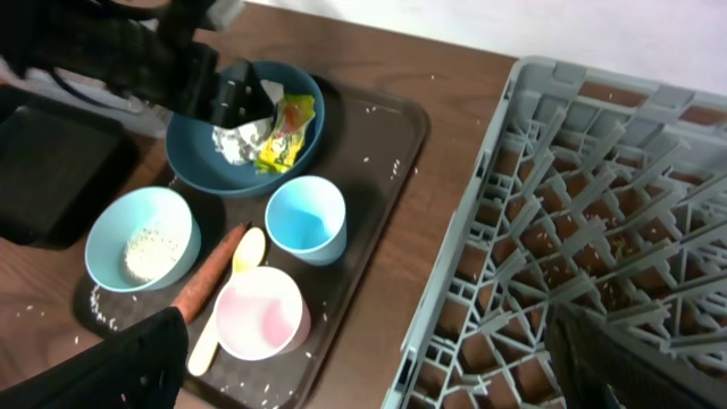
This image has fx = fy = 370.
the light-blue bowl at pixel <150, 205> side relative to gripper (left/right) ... Left.
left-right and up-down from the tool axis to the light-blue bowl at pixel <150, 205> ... Left by 252 mm / down by 113 mm.
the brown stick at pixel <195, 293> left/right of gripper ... Left.
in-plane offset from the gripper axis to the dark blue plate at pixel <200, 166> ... Left by 207 mm / down by 82 mm.
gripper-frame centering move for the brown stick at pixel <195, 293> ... Left by 175 mm / down by 178 mm.
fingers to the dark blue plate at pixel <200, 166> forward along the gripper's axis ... 375 mm.
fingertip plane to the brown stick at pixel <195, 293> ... 241 mm.
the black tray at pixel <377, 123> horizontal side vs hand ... Right.
